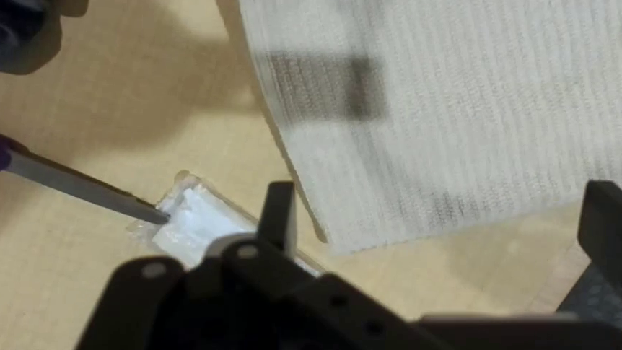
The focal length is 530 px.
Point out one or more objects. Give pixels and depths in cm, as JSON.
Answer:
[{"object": "wrapped white packet", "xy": [195, 224], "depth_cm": 29.9}]

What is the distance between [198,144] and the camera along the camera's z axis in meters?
0.286

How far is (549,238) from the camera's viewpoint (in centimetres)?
30.1

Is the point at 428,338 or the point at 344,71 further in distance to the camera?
the point at 344,71

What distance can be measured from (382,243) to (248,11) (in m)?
0.143

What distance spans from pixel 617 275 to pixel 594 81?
15.6 cm

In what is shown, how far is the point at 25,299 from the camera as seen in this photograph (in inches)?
12.81

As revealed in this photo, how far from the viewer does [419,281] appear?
0.315 meters

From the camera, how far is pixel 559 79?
258 mm

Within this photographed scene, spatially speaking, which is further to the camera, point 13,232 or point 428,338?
point 13,232

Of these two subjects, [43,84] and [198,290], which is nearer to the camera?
[198,290]

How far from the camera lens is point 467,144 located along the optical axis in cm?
27.1

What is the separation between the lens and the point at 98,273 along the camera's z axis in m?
0.317

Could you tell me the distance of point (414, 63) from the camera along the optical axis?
25.7 centimetres

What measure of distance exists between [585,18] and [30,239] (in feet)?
1.041

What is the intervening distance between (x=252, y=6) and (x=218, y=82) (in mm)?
45

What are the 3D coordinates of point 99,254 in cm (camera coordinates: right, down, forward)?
(-12.0, 4.5, 31.2)

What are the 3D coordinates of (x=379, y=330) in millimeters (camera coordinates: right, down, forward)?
(11, 25, 85)
